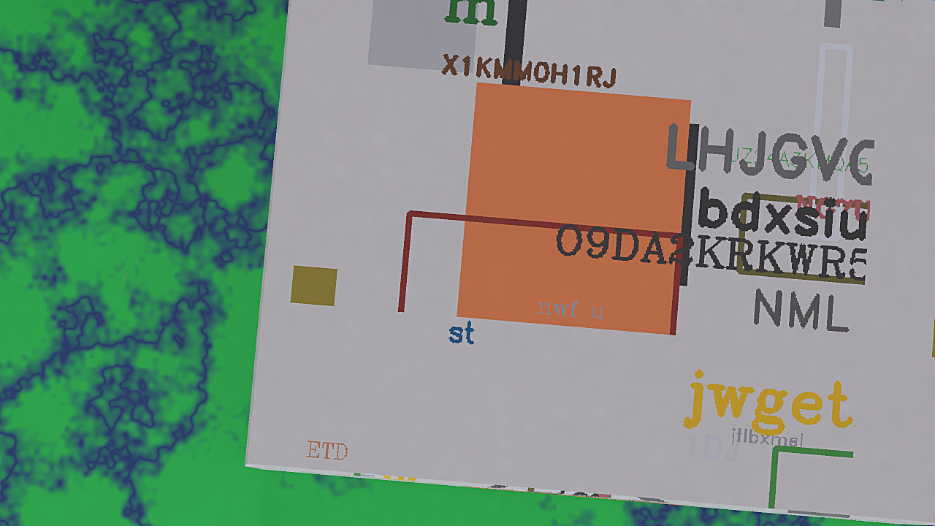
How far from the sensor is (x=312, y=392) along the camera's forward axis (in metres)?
0.649

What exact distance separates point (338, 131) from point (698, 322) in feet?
0.377

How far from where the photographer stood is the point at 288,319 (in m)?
0.651

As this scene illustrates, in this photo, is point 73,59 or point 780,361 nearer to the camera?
point 780,361

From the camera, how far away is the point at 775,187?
655 millimetres

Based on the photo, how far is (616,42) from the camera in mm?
659

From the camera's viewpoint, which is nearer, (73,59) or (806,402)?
(806,402)

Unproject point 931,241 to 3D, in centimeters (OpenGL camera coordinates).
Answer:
(13.1, 0.6, -65.3)

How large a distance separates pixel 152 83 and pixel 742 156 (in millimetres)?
187

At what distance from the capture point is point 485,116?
0.657m

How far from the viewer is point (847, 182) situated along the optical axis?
655mm

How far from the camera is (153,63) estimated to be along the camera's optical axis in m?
0.718

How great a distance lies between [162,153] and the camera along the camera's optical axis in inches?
28.14

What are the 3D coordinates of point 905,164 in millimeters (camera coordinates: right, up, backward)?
(124, 28, -655)

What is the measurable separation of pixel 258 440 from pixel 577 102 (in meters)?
0.131

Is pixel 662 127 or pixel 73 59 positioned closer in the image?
pixel 662 127

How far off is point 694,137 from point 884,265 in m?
0.064

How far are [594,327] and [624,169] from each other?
0.149ft

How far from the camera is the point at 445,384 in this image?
64.9cm

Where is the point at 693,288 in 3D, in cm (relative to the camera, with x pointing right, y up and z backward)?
(6.3, -0.7, -65.2)

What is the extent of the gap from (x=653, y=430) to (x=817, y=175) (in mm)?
86
